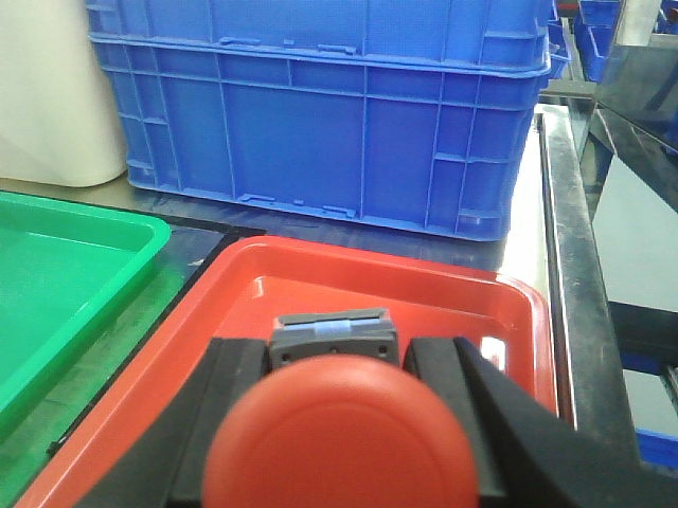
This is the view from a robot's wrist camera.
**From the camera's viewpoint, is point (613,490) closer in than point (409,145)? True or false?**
True.

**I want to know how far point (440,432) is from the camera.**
0.075 m.

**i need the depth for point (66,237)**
0.500 m.

